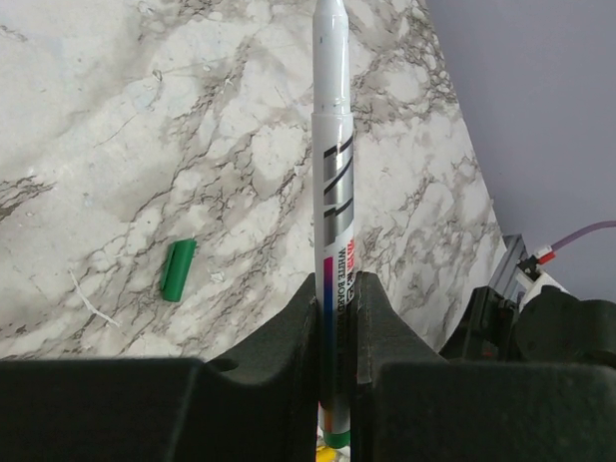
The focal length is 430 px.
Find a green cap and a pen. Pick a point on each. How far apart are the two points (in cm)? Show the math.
Green cap: pixel (180, 252), depth ≈ 28.2 cm
Pen: pixel (330, 28), depth ≈ 9.3 cm
Gap in the image plane ≈ 12.7 cm
Depth gap = 28.2 - 9.3 = 18.9 cm
Distance = √(gap in the image plane² + depth gap²) = √(12.7² + 18.9²) = 22.8 cm
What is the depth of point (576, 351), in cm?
28.9
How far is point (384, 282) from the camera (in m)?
0.466
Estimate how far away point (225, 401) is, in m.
0.034
